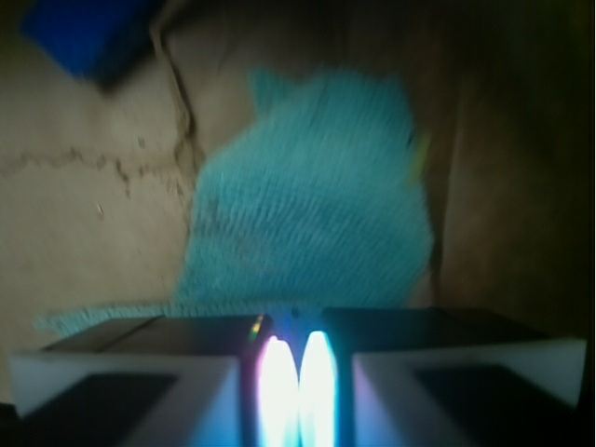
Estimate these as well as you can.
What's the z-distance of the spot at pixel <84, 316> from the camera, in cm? Looks like 10.9 centimeters.
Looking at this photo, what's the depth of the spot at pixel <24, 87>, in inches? 4.0 inches, roughly.
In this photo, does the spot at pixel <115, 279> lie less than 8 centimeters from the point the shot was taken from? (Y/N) N
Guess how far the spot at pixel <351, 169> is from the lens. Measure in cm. The spot at pixel <351, 169> sits about 9.0 centimeters away.
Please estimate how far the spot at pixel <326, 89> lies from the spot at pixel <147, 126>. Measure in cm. It comes to 6.0 centimeters.
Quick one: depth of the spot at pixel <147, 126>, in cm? The spot at pixel <147, 126> sits about 10.2 centimeters away.
